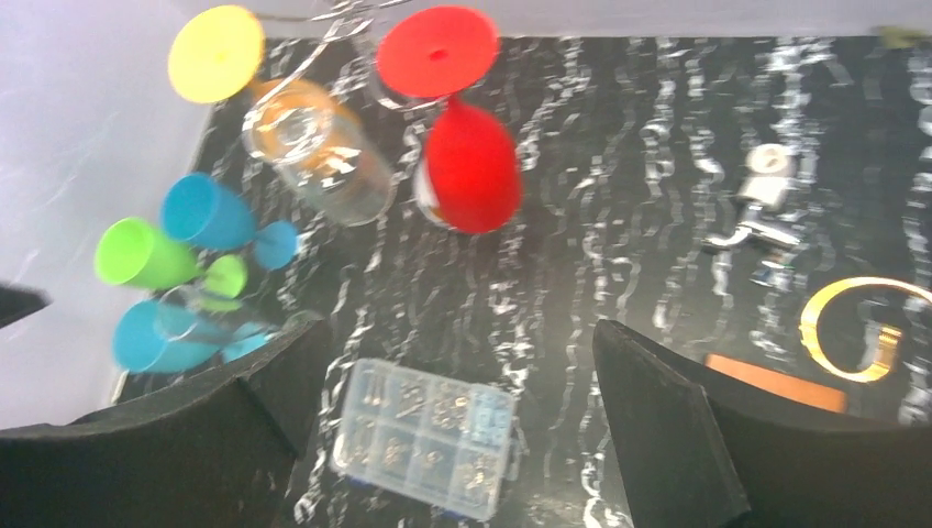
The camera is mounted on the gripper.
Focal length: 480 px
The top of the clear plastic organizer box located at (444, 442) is 41 millimeters above the table.
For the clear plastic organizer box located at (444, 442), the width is 134 millimeters.
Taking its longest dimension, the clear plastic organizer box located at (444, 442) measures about 201 millimeters.
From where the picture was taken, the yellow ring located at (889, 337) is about 467 millimeters away.
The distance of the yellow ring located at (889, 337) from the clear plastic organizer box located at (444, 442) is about 468 millimeters.
